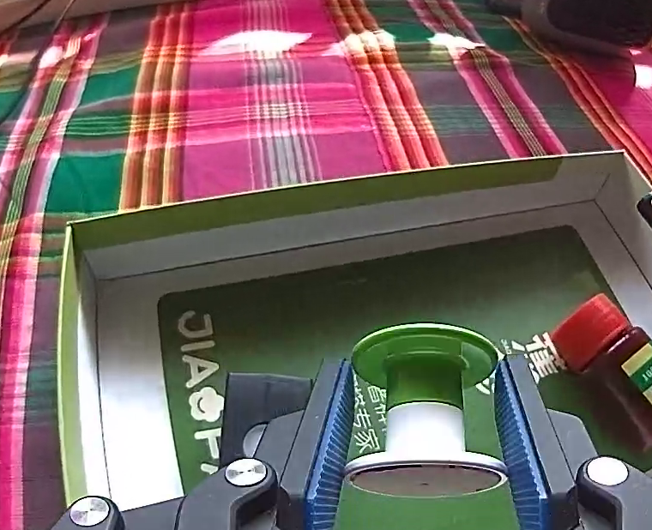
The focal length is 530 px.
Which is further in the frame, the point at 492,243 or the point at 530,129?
the point at 530,129

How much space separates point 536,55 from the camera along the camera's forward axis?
0.339 meters

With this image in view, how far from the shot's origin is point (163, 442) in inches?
6.56

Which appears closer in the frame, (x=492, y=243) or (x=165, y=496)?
(x=165, y=496)

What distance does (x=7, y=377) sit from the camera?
176 millimetres

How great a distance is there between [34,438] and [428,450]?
0.146 m

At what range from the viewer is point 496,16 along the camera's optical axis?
377 mm

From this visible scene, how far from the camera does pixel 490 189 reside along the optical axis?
0.706ft

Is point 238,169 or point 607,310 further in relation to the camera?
point 238,169

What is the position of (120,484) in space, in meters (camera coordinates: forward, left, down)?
(0.156, 0.070, 0.072)

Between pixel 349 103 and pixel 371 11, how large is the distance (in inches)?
4.86

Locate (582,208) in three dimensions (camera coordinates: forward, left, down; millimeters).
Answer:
(240, -127, -27)

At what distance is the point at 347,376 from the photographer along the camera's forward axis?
11.3cm

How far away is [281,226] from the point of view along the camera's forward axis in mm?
203

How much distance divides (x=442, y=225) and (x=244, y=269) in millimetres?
85

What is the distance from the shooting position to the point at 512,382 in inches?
4.05

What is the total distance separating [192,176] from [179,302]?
0.069 m
